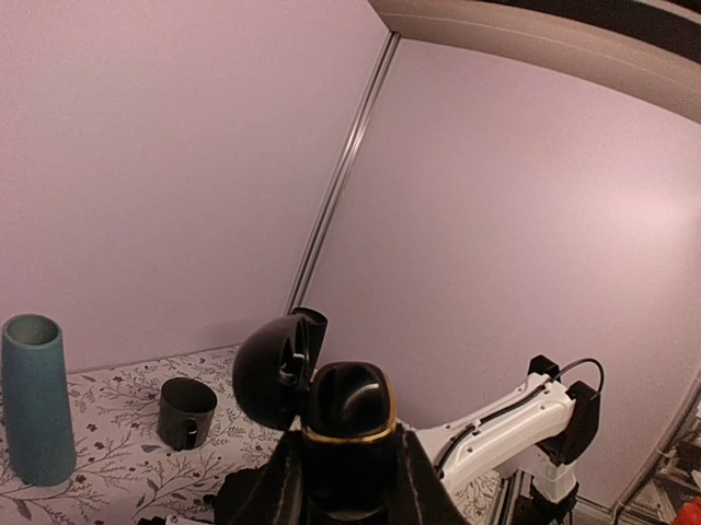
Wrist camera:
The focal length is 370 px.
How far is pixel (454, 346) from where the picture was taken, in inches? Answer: 33.0 in
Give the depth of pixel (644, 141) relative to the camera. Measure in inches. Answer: 24.6 in
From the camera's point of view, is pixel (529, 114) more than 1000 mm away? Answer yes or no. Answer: no
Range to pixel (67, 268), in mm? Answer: 477 mm
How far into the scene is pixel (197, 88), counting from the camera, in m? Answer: 0.559 m
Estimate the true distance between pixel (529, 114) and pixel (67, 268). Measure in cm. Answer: 98.2 cm
